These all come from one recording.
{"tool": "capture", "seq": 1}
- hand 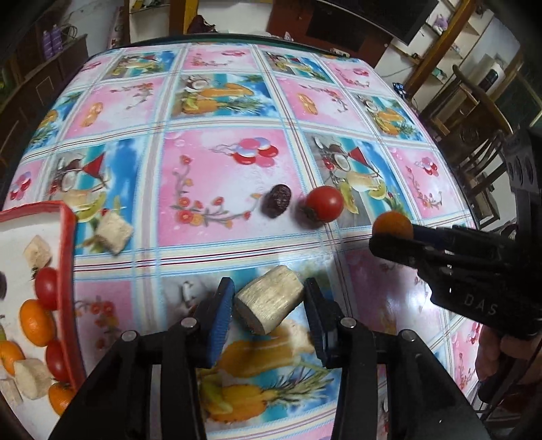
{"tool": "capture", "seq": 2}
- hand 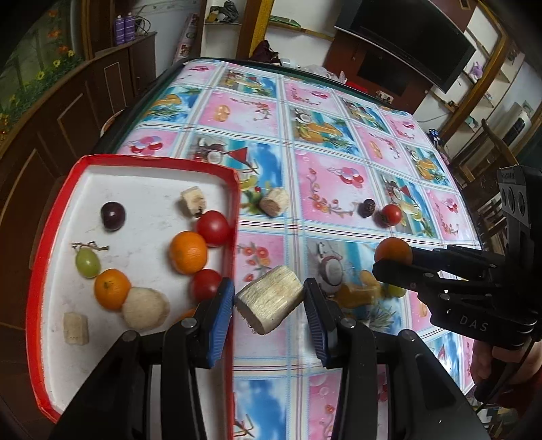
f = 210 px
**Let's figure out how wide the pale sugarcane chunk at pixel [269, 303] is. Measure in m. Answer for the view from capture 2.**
approx. 0.027 metres

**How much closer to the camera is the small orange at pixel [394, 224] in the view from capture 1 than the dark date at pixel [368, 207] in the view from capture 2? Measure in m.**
0.110 metres

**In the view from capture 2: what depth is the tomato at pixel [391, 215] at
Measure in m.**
approx. 0.240 metres

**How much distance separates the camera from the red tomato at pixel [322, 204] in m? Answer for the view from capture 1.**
approx. 0.154 metres

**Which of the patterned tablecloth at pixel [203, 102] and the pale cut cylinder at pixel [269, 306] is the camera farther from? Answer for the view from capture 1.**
the patterned tablecloth

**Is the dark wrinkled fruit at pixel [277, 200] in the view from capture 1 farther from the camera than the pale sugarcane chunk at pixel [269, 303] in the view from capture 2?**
yes

